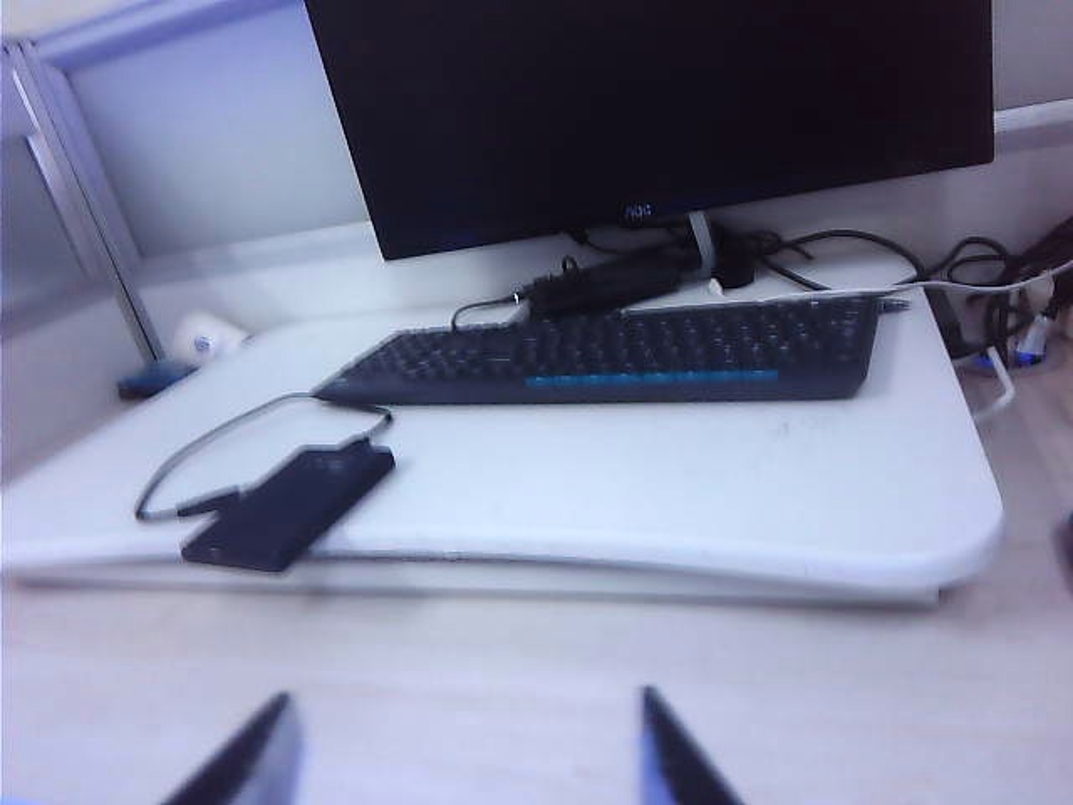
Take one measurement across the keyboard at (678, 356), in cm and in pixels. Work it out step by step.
Physical size ≈ 42.9 cm
Edges: (335, 376), (870, 345)
Size in pixels = √((870 − 335)² + (376 − 345)²) = 536 px
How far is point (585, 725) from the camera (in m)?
0.361
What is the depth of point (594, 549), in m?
0.393
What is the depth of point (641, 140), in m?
0.641
